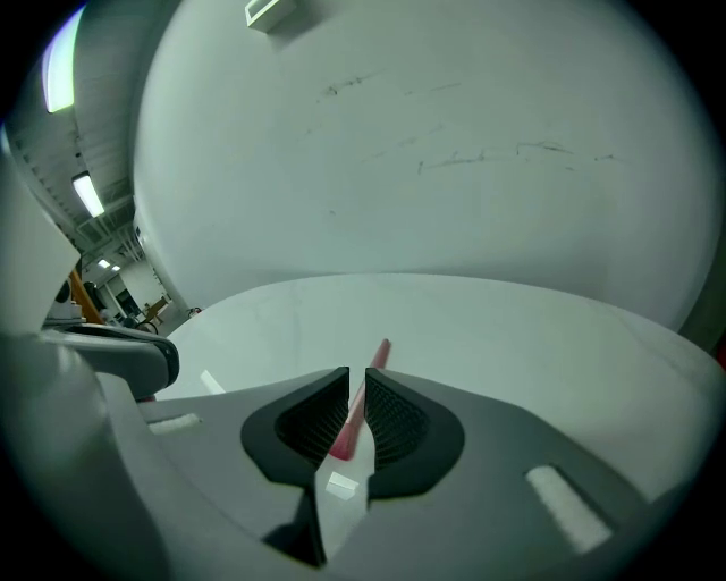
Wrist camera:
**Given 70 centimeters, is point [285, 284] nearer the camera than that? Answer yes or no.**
Yes

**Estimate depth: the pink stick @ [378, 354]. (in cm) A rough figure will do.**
Approximately 17 centimeters

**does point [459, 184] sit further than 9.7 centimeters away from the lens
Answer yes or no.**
Yes

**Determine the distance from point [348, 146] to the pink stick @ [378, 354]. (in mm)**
Approximately 281 millimeters

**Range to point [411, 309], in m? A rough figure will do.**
Approximately 0.21 meters

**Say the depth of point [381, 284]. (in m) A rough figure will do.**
Approximately 0.28 meters

